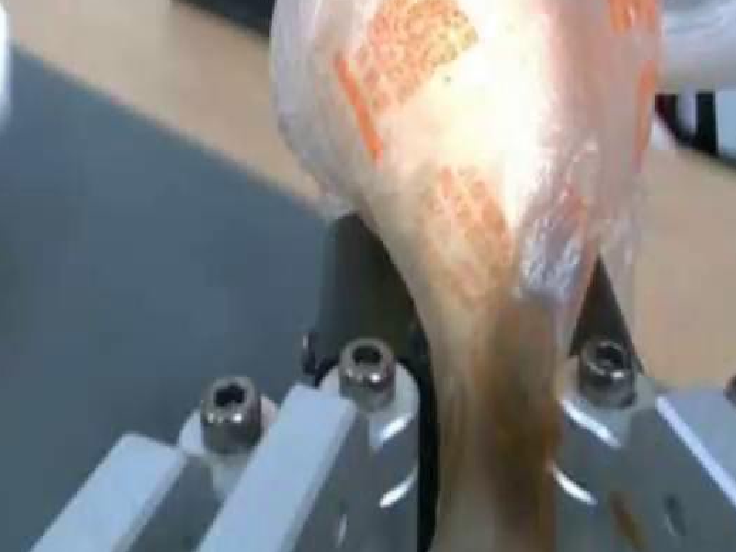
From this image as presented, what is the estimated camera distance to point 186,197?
1.280 feet

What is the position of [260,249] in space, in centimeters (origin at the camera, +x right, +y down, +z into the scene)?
(-5.7, -1.2, 36.9)

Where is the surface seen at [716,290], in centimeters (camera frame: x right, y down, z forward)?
(21.7, 0.6, 42.3)

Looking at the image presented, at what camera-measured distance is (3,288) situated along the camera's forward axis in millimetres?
316

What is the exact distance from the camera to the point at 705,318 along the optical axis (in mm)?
401

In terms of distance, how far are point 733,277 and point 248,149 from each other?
31.7 centimetres

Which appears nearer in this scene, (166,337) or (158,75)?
(166,337)

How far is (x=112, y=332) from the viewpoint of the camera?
311mm

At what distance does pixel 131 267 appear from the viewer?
1.117 ft

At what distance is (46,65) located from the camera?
1.521 feet

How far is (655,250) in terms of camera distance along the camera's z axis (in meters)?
0.44

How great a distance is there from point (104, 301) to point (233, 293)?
5.9cm

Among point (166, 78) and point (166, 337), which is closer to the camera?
point (166, 337)

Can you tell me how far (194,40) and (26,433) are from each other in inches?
12.95

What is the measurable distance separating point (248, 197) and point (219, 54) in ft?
0.54

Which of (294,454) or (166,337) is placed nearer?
(294,454)

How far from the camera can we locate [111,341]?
0.31 metres

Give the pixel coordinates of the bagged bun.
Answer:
(475,109)
